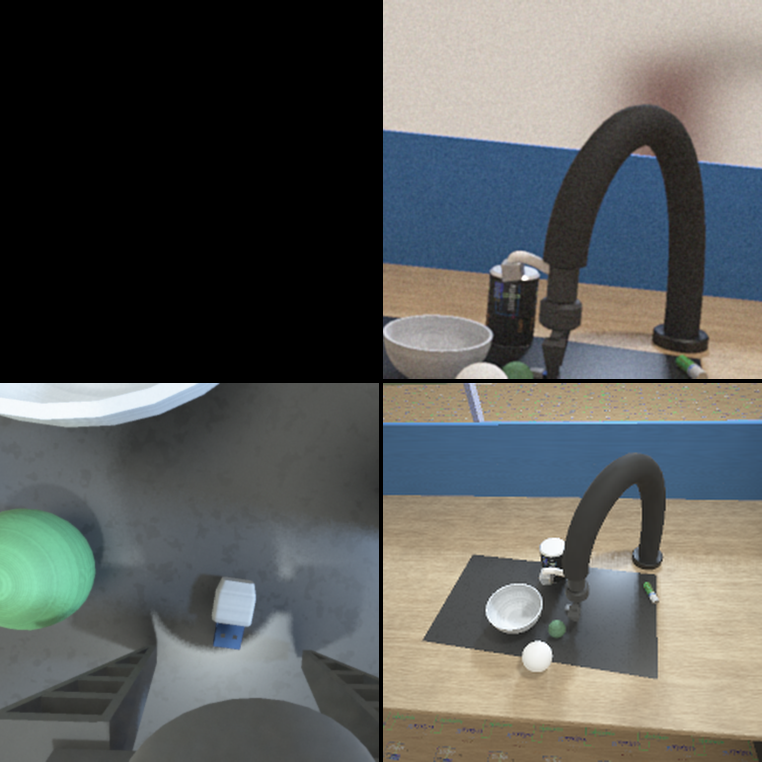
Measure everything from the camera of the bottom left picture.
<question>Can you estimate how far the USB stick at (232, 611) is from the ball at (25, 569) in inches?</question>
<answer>About 3.0 inches.</answer>
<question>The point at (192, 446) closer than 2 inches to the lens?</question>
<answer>no</answer>
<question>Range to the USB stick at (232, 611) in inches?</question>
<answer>Looks like 5.0 inches.</answer>
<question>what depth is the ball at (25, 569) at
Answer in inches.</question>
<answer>3.7 inches or so.</answer>
